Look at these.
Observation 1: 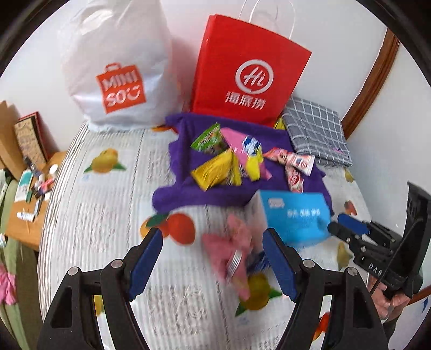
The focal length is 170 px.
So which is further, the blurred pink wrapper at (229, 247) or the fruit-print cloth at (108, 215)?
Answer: the fruit-print cloth
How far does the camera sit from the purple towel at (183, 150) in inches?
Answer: approximately 11.3 in
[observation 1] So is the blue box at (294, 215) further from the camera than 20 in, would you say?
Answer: no
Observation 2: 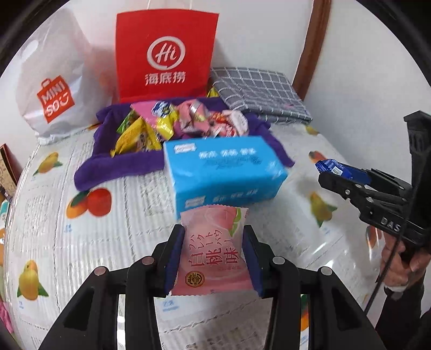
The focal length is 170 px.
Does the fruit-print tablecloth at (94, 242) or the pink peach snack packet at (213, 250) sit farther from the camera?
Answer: the fruit-print tablecloth
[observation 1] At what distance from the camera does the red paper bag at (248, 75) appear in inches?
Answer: approximately 11.1 in
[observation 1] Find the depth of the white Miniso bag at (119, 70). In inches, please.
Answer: approximately 7.8 in
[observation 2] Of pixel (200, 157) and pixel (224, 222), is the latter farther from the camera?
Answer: no
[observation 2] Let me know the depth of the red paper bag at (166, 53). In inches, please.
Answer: approximately 10.5 in
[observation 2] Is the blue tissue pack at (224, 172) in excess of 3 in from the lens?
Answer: yes
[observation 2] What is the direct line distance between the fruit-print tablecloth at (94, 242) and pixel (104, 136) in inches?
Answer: approximately 7.5 in
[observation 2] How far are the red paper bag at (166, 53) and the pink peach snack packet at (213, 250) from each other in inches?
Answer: approximately 15.2 in
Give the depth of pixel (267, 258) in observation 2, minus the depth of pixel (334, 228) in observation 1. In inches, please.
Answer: -3.5 in
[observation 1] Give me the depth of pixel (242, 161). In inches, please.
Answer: approximately 10.8 in
